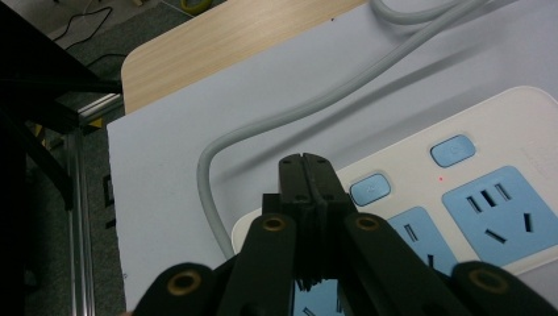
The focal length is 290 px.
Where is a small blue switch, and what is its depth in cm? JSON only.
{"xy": [370, 190], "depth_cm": 13.6}
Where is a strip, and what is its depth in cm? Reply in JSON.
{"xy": [520, 119], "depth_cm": 12.9}
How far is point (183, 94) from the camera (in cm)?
22.6
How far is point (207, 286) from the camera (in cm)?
5.5
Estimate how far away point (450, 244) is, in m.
0.120
